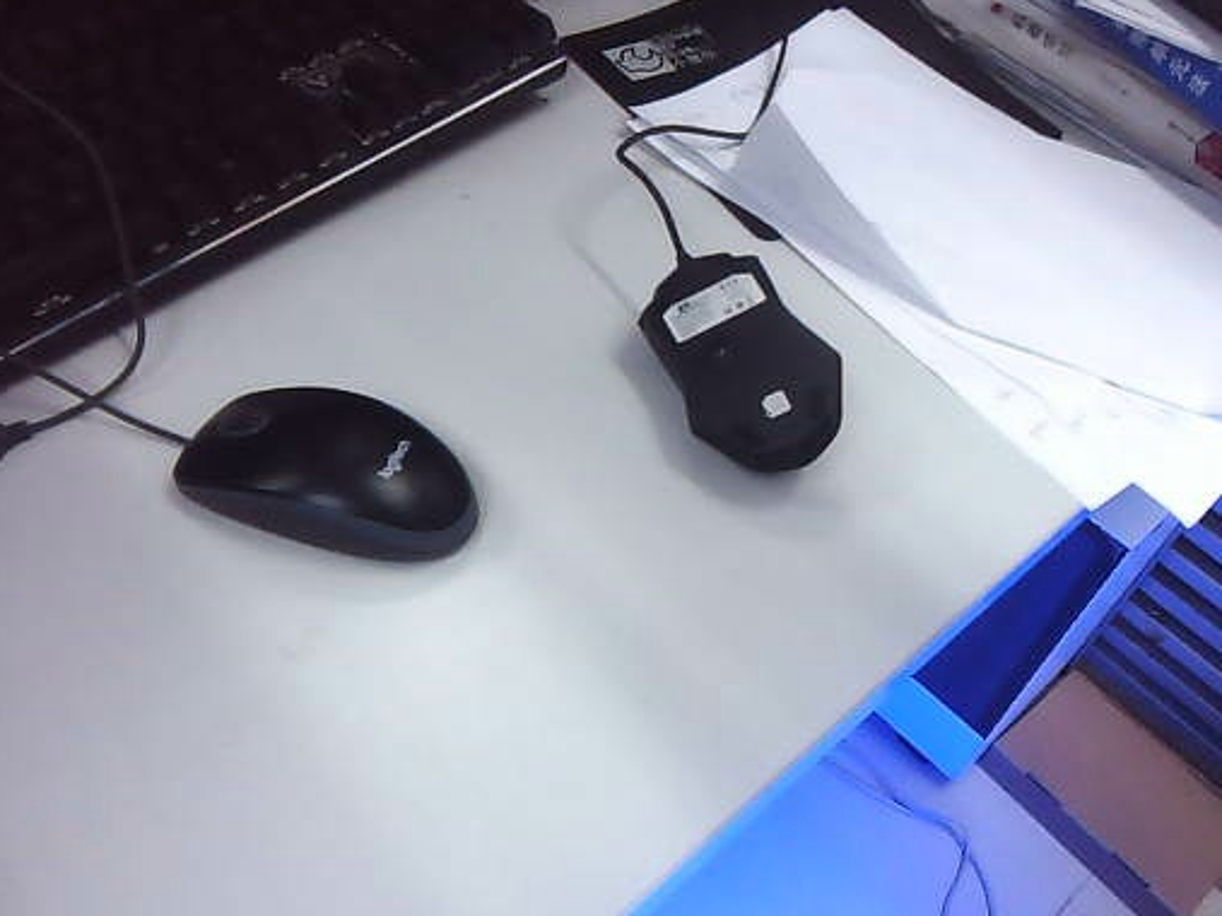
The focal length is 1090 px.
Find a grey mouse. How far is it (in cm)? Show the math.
Pixel: (326, 471)
Opposite edges: (199, 431), (477, 510)
Apparent size = sqrt((477 - 199)**2 + (510 - 431)**2) = 289 px
True size ~ 10.7 cm
Distance = focal length * true size / apparent size = 1090 * 10.7 / 289 = 40.4 cm
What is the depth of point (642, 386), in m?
0.501
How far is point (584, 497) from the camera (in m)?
0.456
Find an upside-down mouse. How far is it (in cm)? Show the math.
Pixel: (743, 357)
Opposite edges: (687, 412), (795, 318)
Apparent size = sqrt((795 - 687)**2 + (412 - 318)**2) = 143 px
True size ~ 6.2 cm
Distance = focal length * true size / apparent size = 1090 * 6.2 / 143 = 47.3 cm
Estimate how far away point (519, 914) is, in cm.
35.0
